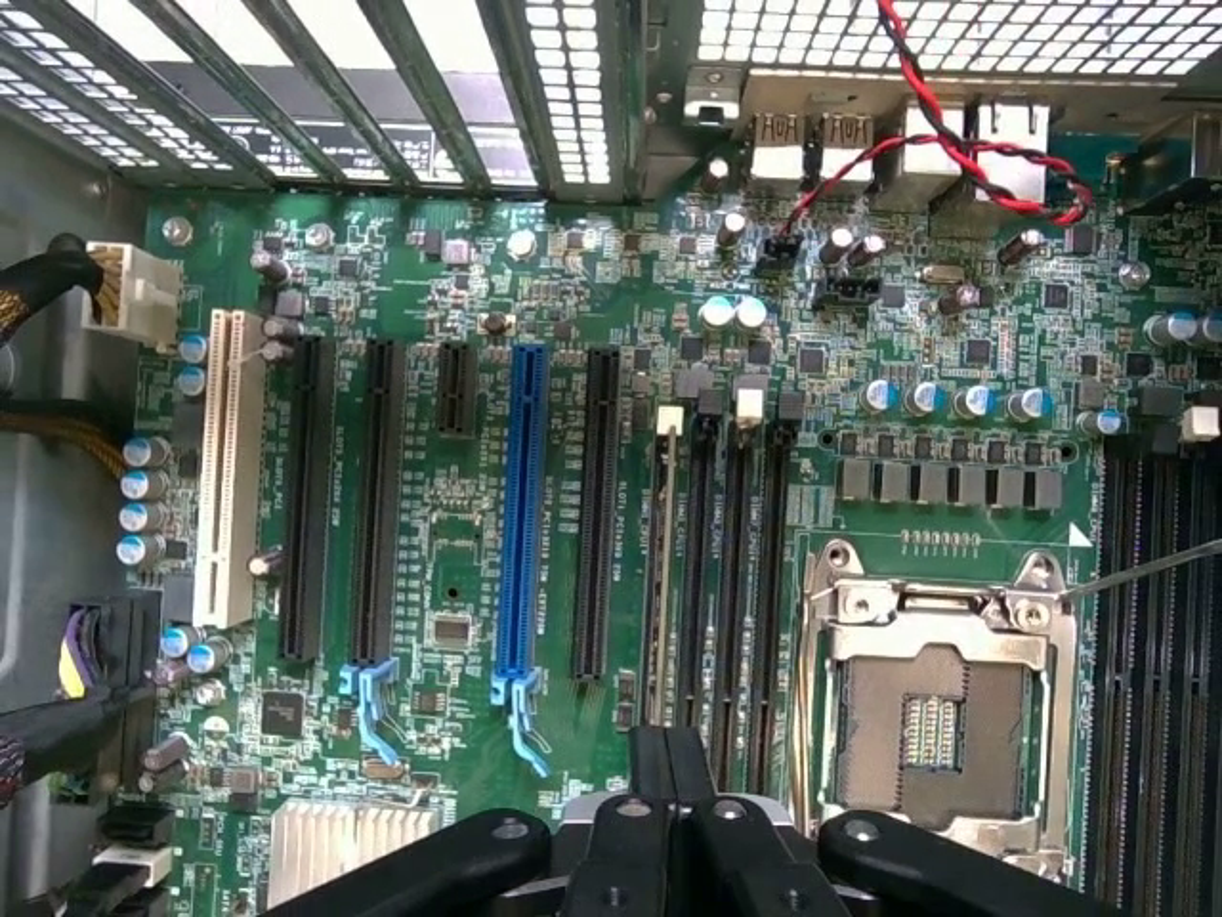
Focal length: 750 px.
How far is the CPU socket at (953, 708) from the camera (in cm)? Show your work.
True span: about 7.1 cm
Endpoints: (818, 701), (1074, 716)
Apparent span = sqrt((1074 - 818)^2 + (716 - 701)^2) = 256 px
Depth = focal length * true span / apparent span = 750 * 7.1 / 256 = 20.8 cm
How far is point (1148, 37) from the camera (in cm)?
15.7
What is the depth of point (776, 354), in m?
0.212
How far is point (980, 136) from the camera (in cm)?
17.9
